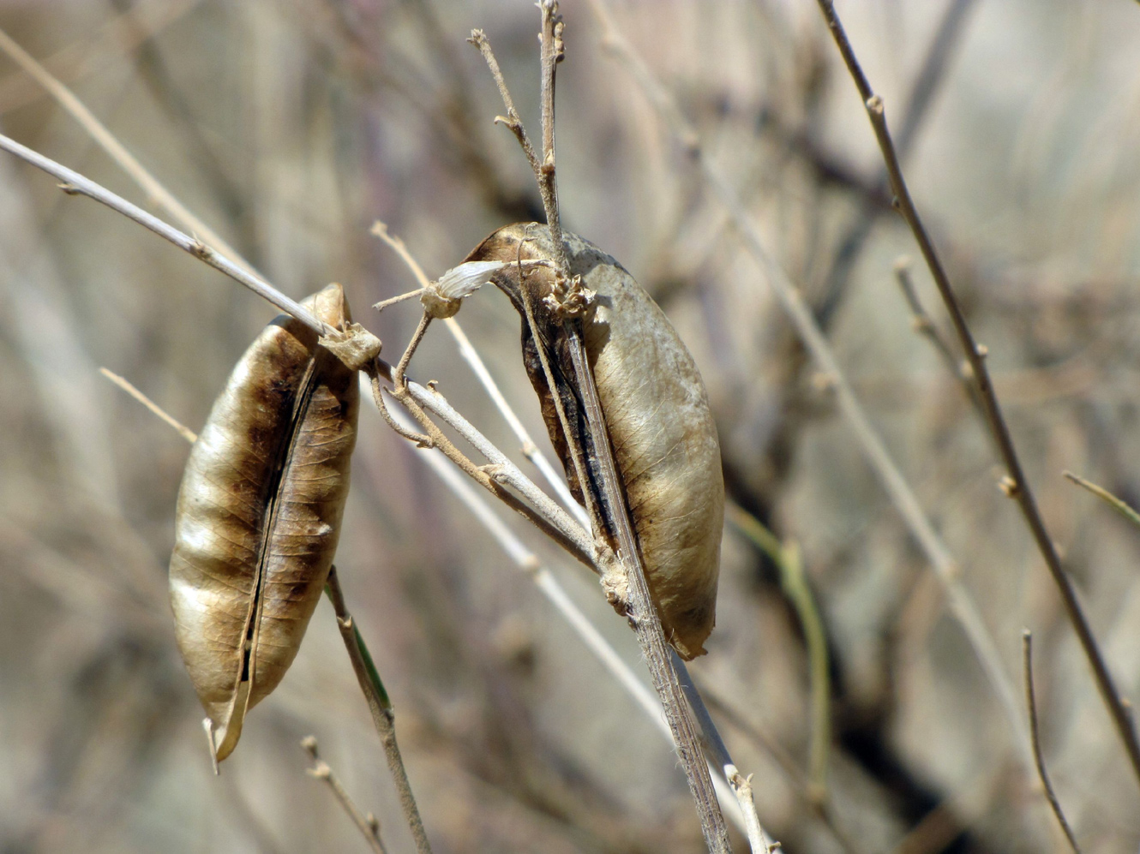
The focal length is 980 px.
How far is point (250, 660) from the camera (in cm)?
6.4
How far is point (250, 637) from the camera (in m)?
0.064
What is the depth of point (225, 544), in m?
0.064
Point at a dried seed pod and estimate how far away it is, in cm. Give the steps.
Position in the image: (262, 514)
Edges: (218, 760), (314, 295)
Apparent span = sqrt((314 - 218)**2 + (760 - 295)**2) = 475 px
Real span ~ 3.1 cm
Distance from the camera = focal length * real span / apparent span = 980 * 3.1 / 475 = 6.4 cm
